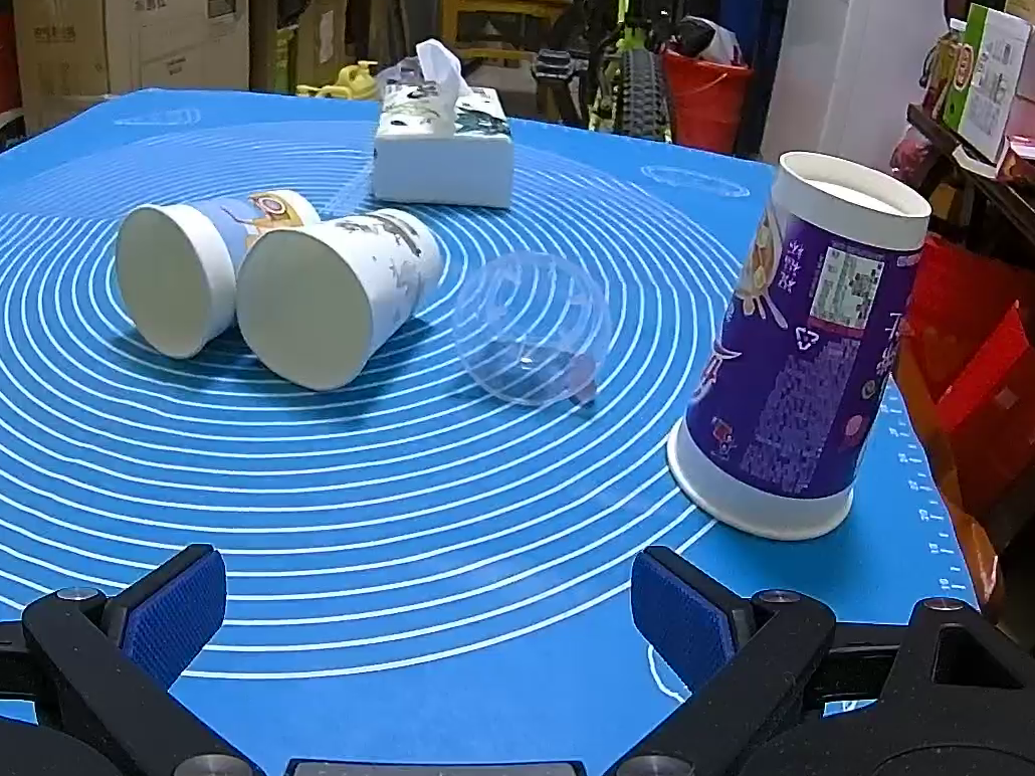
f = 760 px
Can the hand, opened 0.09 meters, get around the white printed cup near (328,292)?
Yes.

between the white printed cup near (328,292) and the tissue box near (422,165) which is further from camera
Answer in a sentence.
In this photo, of the white printed cup near (328,292) and the tissue box near (422,165), the more distant one is the tissue box.

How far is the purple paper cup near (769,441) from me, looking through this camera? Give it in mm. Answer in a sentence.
From the viewpoint of this photo, the purple paper cup near (769,441) is 238 millimeters away.

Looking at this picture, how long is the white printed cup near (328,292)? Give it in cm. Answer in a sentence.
From one end to the other, the white printed cup near (328,292) is roughly 8.9 centimeters.

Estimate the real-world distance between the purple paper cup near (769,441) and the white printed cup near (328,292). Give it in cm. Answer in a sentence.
Between the purple paper cup near (769,441) and the white printed cup near (328,292), the distance is 17.0 centimeters.

